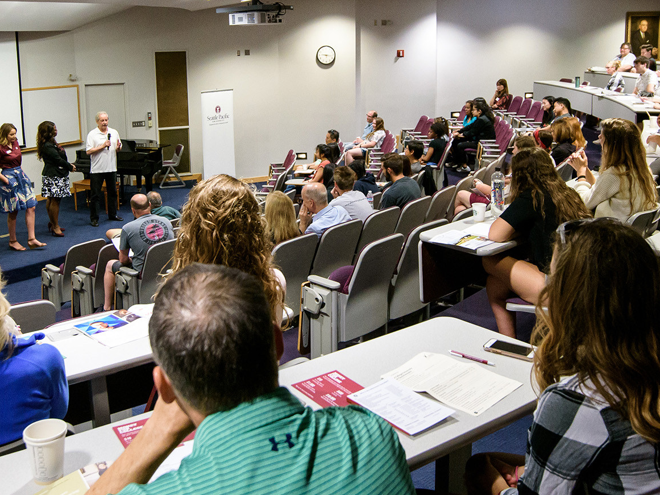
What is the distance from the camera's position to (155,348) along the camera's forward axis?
124cm

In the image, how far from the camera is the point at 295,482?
3.68 feet

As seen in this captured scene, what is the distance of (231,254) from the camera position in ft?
8.15

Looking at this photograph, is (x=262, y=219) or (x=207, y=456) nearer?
(x=207, y=456)

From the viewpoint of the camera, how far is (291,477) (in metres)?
1.12

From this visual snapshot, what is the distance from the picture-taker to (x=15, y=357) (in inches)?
81.9

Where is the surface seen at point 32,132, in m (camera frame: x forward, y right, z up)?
(10.86, -4.71, 1.82)

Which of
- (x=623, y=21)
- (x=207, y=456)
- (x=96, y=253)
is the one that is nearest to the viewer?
(x=207, y=456)

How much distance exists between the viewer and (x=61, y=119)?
1132 cm

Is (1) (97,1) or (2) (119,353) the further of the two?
(1) (97,1)

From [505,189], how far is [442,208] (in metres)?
1.41

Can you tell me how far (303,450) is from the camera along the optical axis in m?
1.15

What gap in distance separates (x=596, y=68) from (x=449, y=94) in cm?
334

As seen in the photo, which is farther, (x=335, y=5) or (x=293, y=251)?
(x=335, y=5)

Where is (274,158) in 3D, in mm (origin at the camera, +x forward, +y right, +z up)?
(13915, -1145, 1842)

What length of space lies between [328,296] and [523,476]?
2.26 metres

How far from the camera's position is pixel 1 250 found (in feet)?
26.8

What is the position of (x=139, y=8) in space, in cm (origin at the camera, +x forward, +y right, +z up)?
(1191, -334, 420)

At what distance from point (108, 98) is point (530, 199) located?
985 centimetres

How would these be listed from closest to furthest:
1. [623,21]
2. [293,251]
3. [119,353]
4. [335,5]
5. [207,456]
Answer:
[207,456] < [119,353] < [293,251] < [335,5] < [623,21]

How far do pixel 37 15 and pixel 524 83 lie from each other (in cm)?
1108

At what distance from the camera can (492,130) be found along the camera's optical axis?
425 inches

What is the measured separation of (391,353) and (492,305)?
6.84 ft
